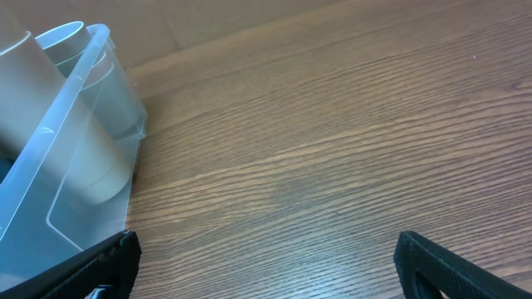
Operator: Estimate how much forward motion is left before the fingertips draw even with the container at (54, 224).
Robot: The approach-axis offset between the TCP and the container at (54, 224) is 7.9 cm.
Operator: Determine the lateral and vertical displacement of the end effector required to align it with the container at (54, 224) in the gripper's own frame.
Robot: The sideways and vertical offset from the gripper's axis to the container at (54, 224) is 15.1 cm left and 5.9 cm down.
